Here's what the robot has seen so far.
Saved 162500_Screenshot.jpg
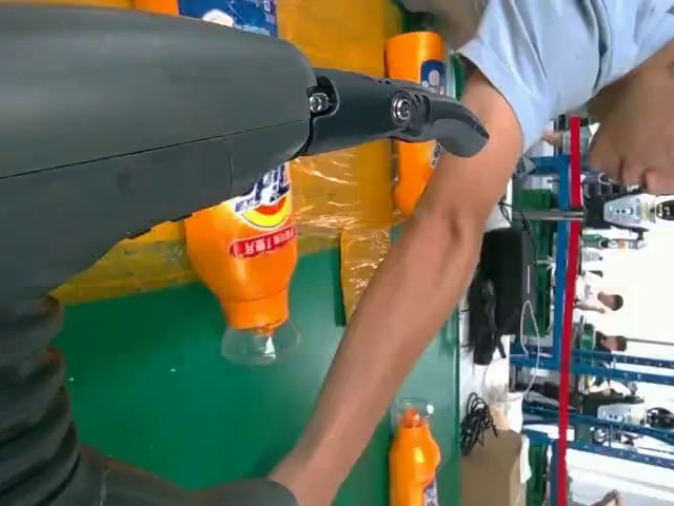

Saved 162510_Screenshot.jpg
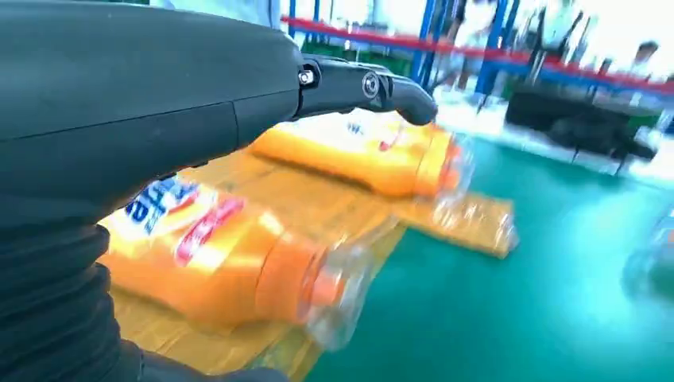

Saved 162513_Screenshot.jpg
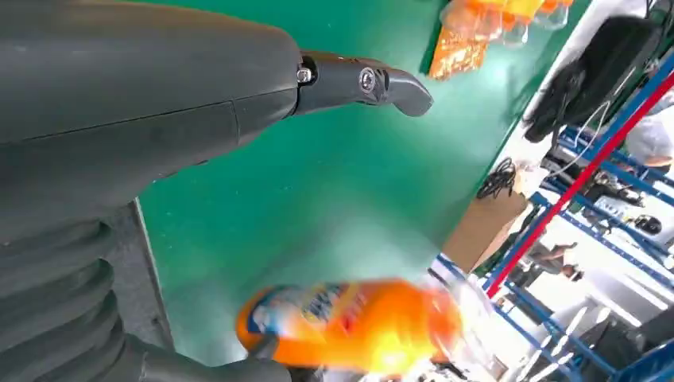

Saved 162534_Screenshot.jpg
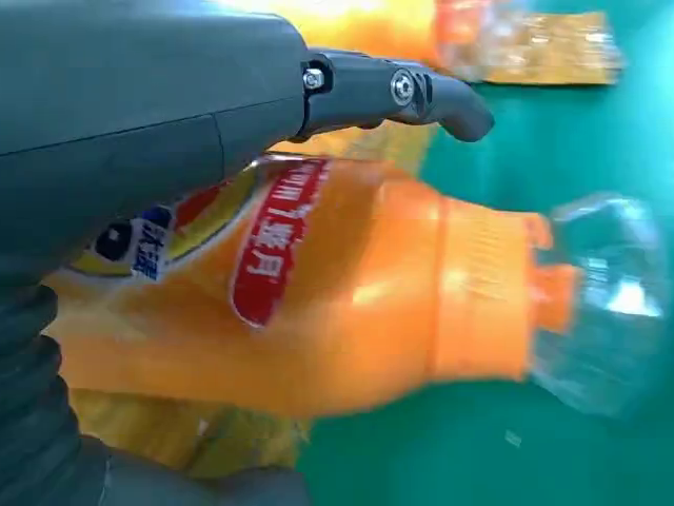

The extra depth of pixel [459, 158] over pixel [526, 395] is eight centimetres.
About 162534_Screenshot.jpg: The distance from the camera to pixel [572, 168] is twenty-one centimetres.
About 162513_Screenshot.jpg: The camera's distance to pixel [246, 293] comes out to fifty-one centimetres.
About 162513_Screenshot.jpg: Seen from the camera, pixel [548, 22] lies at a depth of forty-seven centimetres.
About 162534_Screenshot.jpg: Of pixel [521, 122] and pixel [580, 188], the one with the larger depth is pixel [521, 122].
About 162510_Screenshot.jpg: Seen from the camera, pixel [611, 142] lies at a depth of seventy-three centimetres.
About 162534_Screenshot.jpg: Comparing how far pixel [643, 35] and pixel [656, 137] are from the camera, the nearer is pixel [656, 137].
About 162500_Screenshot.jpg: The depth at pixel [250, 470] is forty-six centimetres.
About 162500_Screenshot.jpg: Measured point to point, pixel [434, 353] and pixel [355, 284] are thirty-six centimetres apart.
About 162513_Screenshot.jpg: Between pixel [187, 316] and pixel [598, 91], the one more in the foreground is pixel [187, 316].
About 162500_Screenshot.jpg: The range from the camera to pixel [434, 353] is eighty-nine centimetres.
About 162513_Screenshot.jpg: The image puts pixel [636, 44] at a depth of seventy-nine centimetres.
